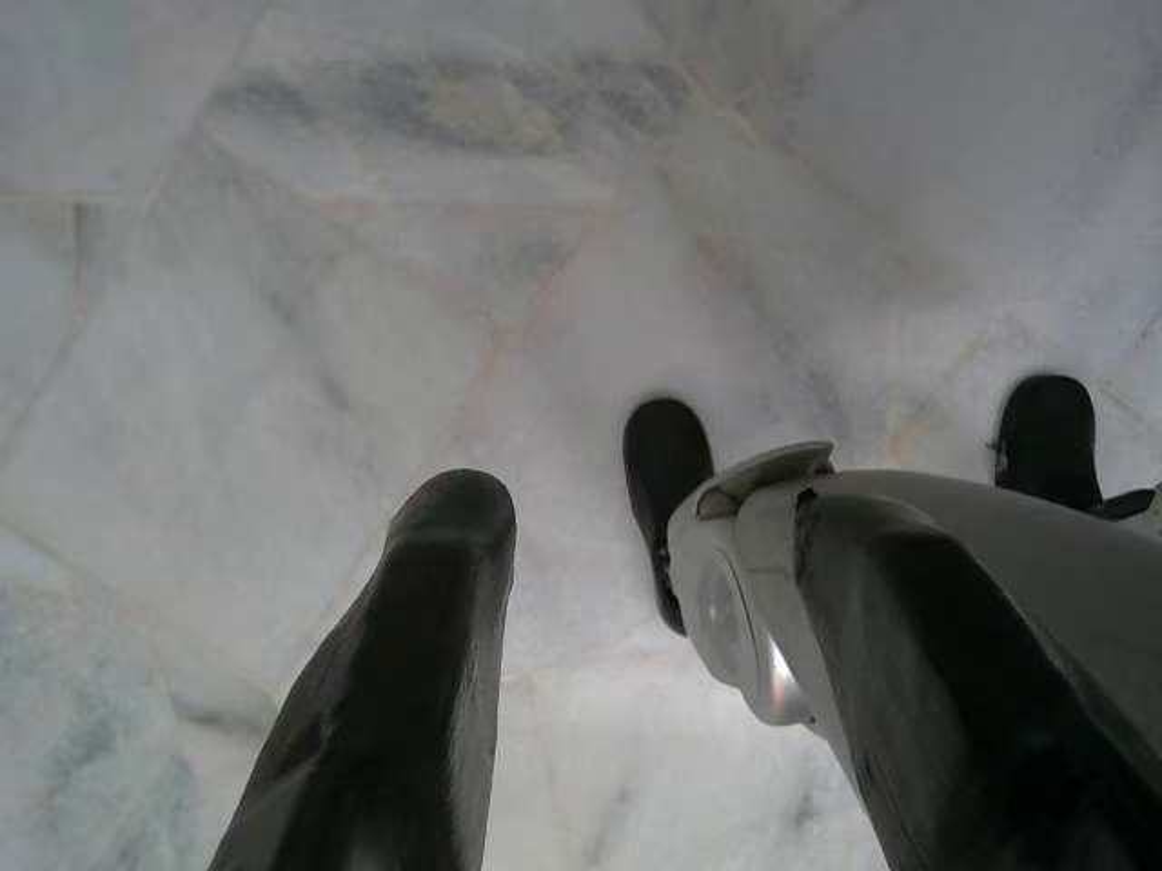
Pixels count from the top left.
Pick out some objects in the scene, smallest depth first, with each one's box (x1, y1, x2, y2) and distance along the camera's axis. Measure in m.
black shoe: [995, 376, 1102, 510]; 0.601 m
black shoe: [623, 399, 714, 635]; 0.606 m

